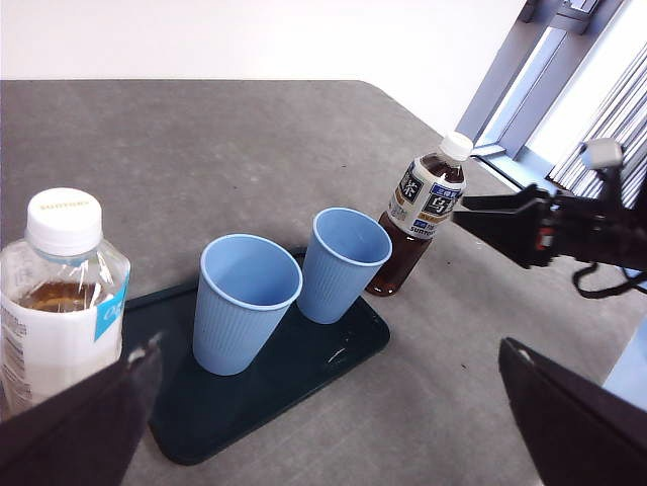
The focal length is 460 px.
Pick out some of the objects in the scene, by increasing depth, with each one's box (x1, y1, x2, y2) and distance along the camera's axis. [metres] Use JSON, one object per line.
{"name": "clear plastic bottle", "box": [0, 188, 130, 414], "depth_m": 0.222}
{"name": "black tray", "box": [123, 278, 390, 465], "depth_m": 0.380}
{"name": "light blue cup", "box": [193, 234, 302, 376], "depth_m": 0.417}
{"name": "brown tea bottle", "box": [366, 132, 473, 297], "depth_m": 0.464}
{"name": "light blue cup", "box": [297, 208, 392, 324], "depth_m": 0.494}

